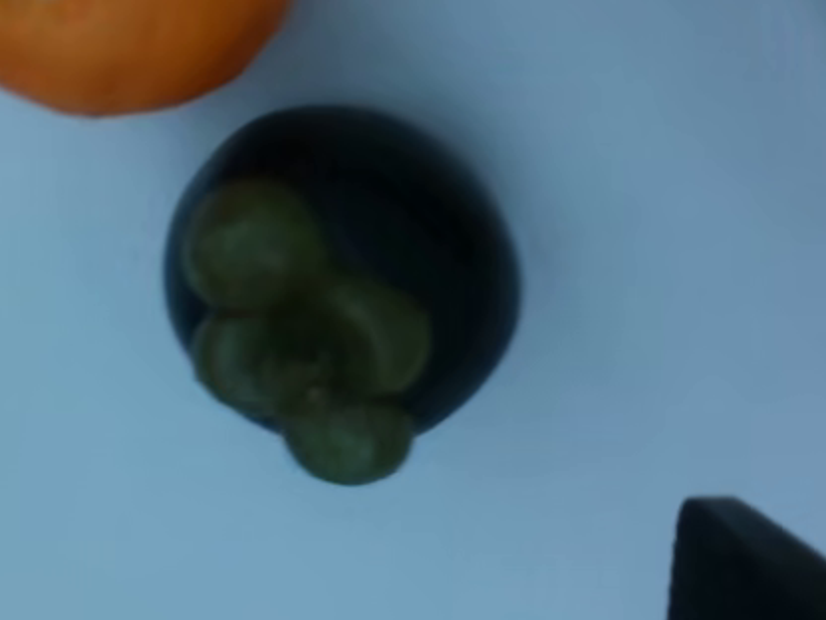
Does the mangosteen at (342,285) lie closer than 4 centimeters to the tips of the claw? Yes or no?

no

